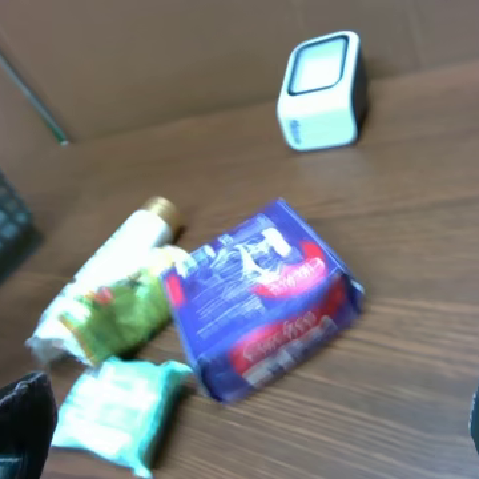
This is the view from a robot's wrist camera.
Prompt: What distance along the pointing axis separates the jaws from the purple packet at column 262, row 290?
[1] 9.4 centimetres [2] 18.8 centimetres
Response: 2

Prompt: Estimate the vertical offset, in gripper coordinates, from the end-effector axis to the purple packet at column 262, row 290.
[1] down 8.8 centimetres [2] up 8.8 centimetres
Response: 1

